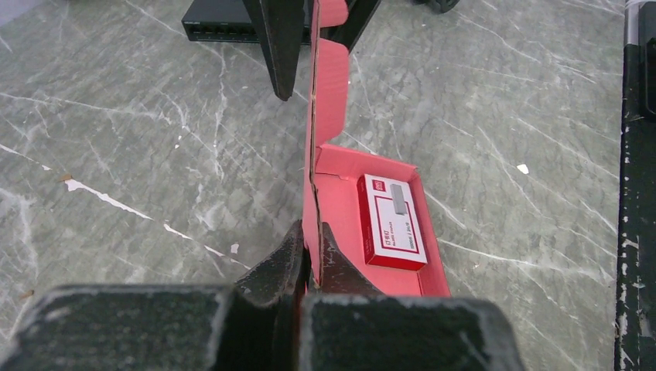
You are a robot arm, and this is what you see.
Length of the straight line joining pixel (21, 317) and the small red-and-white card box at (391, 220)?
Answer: 10.4 inches
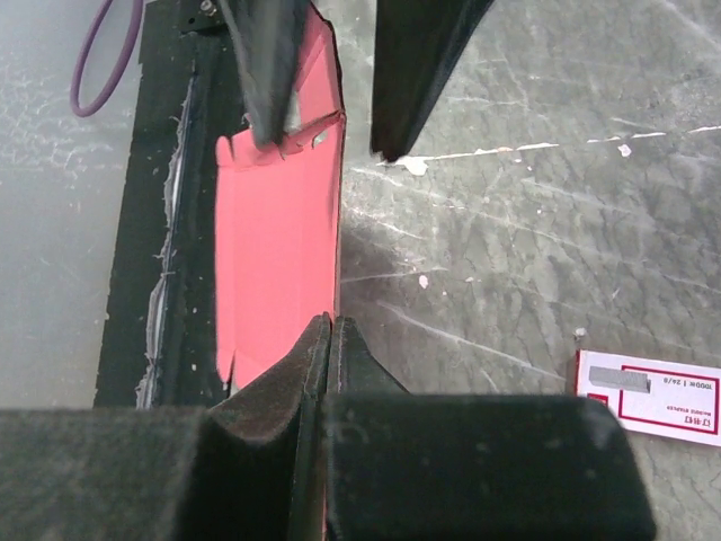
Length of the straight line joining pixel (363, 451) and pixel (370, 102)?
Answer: 13.8 inches
